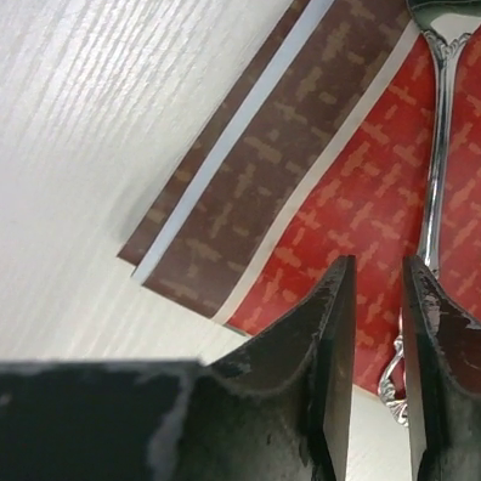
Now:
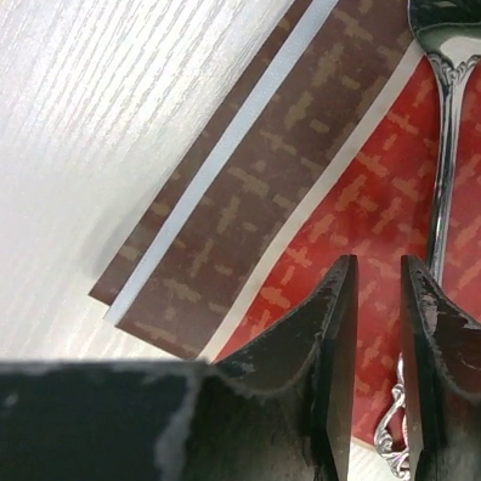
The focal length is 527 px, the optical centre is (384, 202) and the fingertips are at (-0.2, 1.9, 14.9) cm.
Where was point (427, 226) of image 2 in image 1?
[424, 191]
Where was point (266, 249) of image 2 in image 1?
[279, 212]
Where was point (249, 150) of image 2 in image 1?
[264, 120]
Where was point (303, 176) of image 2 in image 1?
[312, 144]
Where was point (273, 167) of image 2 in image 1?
[286, 135]
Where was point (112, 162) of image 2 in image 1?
[138, 133]
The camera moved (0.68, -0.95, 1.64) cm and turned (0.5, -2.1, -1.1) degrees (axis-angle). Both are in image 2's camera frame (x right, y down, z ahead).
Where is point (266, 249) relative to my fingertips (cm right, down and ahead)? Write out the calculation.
In image 1: (279, 212)
Lens distortion: small
With the camera's turn undone = (279, 212) rotated by (-0.5, 2.1, 1.1) degrees = (299, 215)
Shift in y = 215 - 249 = -34 px
Pixels from centre = 215 - 202 = 13 px
Depth = (focal length * move down - pixels from centre * move ahead) / shift = (527 * (-0.95) - 13 * 1.64) / (-34) = (-500.65 - 21.32) / (-34) = -521.97 / (-34) = 15.4 cm
Right of the camera = (x - centre x) * depth / focal length = (266 - 384) * 15.4 / 527 = -3.4 cm
Down from the camera = (y - centre y) * depth / focal length = (249 - 202) * 15.4 / 527 = 1.4 cm
From the fingertips = (right, down, depth) - fingertips = (-3.4, 1.4, 15.4) - (-0.2, 1.9, 14.9) = (-3.2, -0.5, 0.5) cm
Between the fingers? maybe
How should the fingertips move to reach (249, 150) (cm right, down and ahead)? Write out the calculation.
In image 1: (264, 120)
Lens distortion: small
With the camera's turn undone = (264, 120) rotated by (-0.5, 2.1, 1.1) degrees = (286, 123)
Shift in x = 286 - 249 = 37 px
Pixels from centre = 286 - 384 = -98 px
Depth = (focal length * move right - pixels from centre * move ahead) / shift = (527 * 0.68 - (-98) * 1.64) / 37 = (358.36 - (-160.72)) / 37 = 519.08 / 37 = 14.0 cm
Right of the camera = (x - centre x) * depth / focal length = (249 - 384) * 14.0 / 527 = -3.6 cm
Down from the camera = (y - centre y) * depth / focal length = (150 - 202) * 14.0 / 527 = -1.4 cm
From the fingertips = (right, down, depth) - fingertips = (-3.6, -1.4, 14.0) - (-0.2, 1.9, 14.9) = (-3.4, -3.3, -0.9) cm
Between the fingers? no
